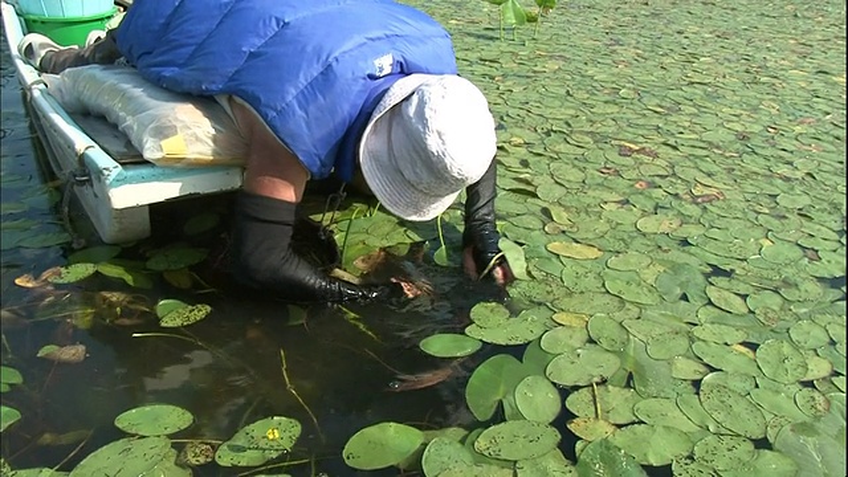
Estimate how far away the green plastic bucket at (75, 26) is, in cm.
313.1
